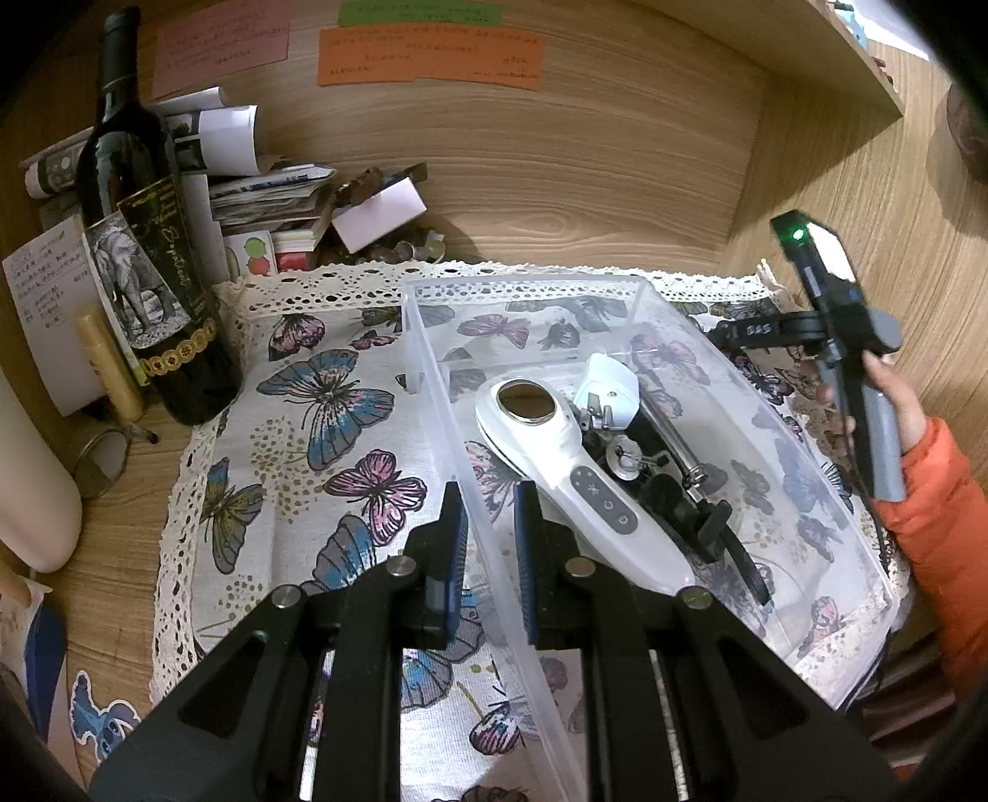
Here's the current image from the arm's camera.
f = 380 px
Edge to edge, the white plug adapter spans 1.5 in.
The distance separating the white plug adapter at (608, 385) and the butterfly-print cloth at (321, 431) is roughly 6.8 in.
